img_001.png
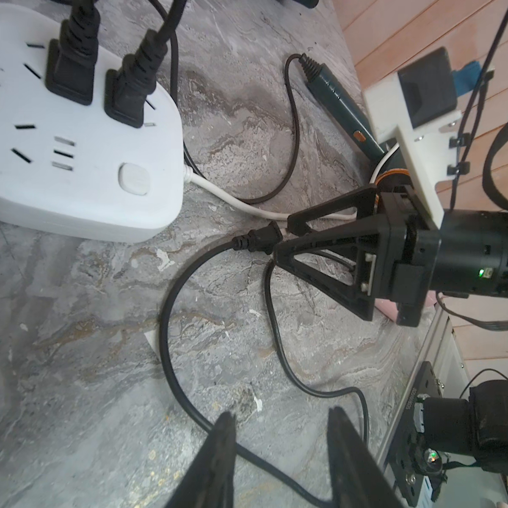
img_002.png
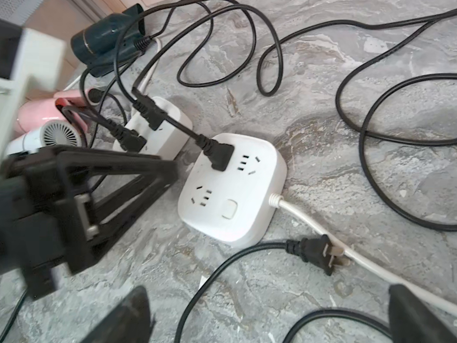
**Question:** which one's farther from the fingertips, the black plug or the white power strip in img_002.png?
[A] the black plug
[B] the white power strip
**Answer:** B

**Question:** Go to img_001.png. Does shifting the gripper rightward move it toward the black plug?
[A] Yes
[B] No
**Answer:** B

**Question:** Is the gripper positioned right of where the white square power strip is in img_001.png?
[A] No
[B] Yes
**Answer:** B

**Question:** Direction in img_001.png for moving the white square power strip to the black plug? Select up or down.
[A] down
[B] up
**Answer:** B

